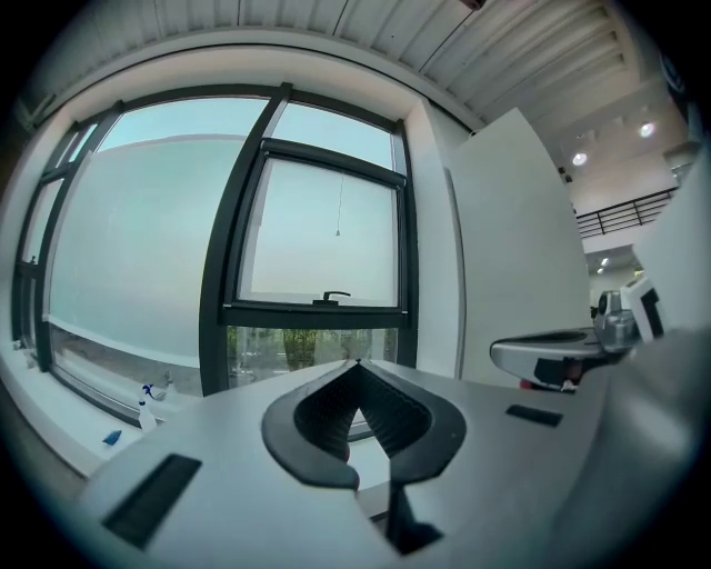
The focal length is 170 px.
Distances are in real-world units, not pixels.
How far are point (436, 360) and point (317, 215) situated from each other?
0.909m

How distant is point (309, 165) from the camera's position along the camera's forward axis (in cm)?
75.6

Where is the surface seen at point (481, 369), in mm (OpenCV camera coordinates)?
(444, 311, 475)

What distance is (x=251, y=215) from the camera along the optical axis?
666mm

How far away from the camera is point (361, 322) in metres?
0.774

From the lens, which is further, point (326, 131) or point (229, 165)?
point (326, 131)

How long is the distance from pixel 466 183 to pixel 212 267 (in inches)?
42.60

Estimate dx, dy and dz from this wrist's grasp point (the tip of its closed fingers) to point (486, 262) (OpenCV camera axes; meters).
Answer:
(0.457, -0.123, 0.405)

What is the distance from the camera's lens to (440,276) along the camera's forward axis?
0.717m

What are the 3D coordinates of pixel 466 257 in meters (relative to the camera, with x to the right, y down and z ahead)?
(0.438, -0.100, 0.599)

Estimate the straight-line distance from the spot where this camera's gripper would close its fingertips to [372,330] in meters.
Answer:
0.806

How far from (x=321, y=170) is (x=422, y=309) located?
3.113 ft

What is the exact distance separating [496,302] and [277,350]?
894mm

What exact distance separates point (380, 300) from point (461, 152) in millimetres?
852

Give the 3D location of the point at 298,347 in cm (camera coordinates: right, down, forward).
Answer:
(-27.1, 30.4, 72.8)

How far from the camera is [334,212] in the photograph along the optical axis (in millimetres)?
852

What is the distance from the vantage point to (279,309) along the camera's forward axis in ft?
2.092

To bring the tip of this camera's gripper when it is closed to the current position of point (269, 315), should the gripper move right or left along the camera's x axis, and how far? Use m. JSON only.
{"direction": "left", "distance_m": 0.357}

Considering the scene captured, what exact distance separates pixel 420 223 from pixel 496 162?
1.594ft

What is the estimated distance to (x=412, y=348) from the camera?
822 mm

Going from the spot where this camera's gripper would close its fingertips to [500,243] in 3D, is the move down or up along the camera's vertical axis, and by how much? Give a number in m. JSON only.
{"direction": "up", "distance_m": 0.184}

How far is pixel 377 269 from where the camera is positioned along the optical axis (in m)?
0.912

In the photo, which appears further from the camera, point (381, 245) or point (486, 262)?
point (381, 245)

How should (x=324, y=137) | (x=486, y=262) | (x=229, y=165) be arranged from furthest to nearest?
(x=324, y=137), (x=229, y=165), (x=486, y=262)

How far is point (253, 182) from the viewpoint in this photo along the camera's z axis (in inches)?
24.56

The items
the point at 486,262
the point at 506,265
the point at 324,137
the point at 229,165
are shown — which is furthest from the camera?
the point at 324,137

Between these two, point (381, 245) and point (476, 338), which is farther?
point (381, 245)
